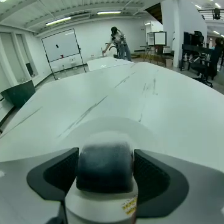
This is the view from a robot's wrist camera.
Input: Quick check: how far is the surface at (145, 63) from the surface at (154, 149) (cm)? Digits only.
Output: 57.7
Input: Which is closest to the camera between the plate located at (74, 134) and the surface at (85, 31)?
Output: plate located at (74, 134)
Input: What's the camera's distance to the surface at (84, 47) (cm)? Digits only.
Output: 425.1
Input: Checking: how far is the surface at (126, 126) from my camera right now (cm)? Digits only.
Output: 17.3
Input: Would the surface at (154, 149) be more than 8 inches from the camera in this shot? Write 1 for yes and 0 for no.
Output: 0
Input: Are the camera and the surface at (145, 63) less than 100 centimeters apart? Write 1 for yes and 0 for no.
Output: 1
